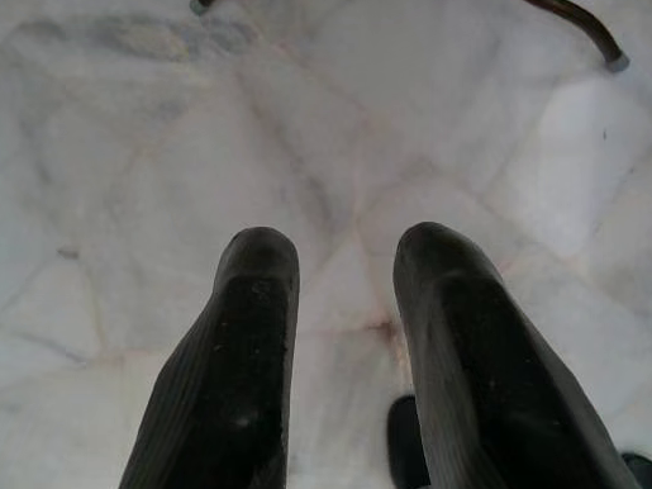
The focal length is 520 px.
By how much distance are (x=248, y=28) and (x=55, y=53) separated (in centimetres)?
33.2

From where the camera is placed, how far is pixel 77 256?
2.420 feet

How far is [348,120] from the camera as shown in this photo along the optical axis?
0.754 m

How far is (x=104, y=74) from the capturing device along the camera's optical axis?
80.9 cm

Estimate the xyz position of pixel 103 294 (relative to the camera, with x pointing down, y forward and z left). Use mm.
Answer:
(71, 724, 318)

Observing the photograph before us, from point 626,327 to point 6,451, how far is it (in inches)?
33.31

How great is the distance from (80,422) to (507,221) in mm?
646

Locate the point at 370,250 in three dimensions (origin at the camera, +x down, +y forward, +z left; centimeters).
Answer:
(0.7, 71.4, -6.0)

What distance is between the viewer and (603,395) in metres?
0.673

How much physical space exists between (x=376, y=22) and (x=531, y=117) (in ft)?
0.923

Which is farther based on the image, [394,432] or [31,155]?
[31,155]

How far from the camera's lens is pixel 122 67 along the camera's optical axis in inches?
31.76

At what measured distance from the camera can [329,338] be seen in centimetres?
69.6

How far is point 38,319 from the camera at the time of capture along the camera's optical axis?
724mm

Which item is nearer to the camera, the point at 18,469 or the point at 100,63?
the point at 18,469

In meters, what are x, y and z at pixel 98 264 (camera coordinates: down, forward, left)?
(0.028, 0.733, 0.330)

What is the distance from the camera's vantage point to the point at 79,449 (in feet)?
2.263

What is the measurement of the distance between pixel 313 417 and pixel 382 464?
0.346 ft

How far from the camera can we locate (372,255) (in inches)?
28.05

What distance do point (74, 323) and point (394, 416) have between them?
460mm
